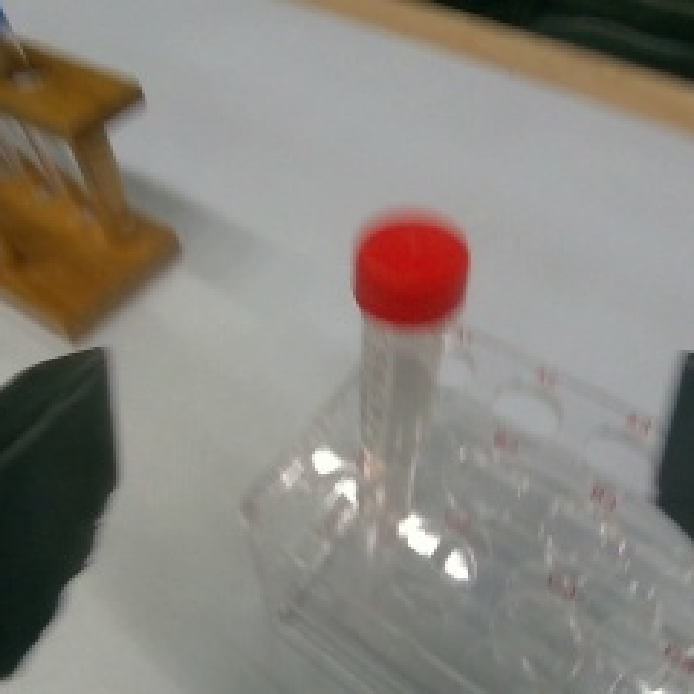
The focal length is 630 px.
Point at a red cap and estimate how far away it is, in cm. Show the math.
Position in the image: (412, 264)
Endpoints: (357, 268), (467, 268)
Span in the image = 467 - 357 = 110 px
Real span ≈ 1.9 cm
Distance = focal length · real span / span in the image = 630 · 1.9 / 110 = 10.9 cm
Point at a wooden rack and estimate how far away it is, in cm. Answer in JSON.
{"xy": [33, 224], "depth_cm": 28.9}
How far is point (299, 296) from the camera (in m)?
0.279
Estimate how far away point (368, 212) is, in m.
0.315
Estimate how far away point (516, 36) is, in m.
0.477
